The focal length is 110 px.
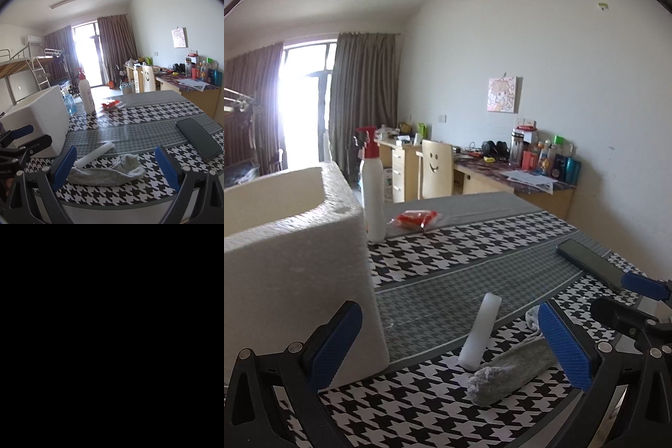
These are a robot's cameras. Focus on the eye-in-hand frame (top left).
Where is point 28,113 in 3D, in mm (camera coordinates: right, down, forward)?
(-182, 0, 176)

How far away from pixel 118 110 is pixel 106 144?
0.191m

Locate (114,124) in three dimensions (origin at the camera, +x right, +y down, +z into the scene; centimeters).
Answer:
(0.9, 4.1, 34.4)

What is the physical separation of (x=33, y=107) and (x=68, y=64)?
3751mm

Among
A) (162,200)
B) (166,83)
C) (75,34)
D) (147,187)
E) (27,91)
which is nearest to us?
(162,200)

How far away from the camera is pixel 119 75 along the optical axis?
3.177 metres

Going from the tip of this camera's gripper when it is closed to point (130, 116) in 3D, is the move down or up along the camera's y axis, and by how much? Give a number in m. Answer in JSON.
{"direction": "up", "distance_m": 0.028}

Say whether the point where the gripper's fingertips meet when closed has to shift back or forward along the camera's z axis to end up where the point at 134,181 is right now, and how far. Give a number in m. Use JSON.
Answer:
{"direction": "forward", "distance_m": 0.036}

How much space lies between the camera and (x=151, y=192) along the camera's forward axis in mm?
135

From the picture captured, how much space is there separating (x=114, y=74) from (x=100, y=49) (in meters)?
1.141

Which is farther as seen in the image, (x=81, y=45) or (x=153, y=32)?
(x=81, y=45)

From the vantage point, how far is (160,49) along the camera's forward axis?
1624 millimetres

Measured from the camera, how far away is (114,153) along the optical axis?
23.7 centimetres

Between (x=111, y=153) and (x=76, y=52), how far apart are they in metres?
3.877

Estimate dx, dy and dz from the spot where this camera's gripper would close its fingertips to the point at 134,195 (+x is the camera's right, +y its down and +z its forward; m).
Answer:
(0.033, 0.100, 0.011)

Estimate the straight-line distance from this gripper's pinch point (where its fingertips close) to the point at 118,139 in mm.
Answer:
154

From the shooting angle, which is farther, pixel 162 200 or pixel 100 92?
pixel 100 92

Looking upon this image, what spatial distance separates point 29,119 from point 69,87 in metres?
3.531

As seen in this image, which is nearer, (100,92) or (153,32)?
(153,32)

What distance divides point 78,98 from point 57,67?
5.384 ft

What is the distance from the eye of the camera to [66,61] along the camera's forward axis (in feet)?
10.208

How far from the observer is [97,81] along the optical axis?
3.852 meters

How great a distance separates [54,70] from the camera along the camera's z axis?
11.164 ft

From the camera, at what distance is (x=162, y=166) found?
0.263 ft

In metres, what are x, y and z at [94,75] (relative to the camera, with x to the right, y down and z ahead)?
(-0.660, -1.364, 3.741)

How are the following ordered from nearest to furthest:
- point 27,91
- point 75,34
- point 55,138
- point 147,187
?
1. point 147,187
2. point 55,138
3. point 27,91
4. point 75,34

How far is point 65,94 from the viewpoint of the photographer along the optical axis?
1.496 ft
